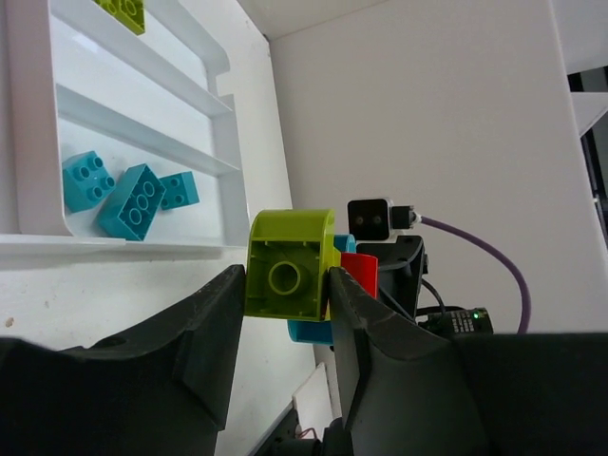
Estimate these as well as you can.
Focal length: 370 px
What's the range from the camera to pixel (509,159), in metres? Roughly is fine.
0.69
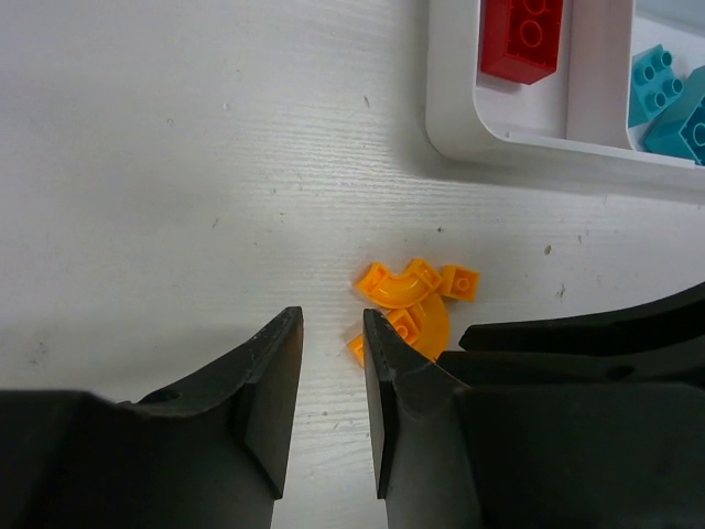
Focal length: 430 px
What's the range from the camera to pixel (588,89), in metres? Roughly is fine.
0.23
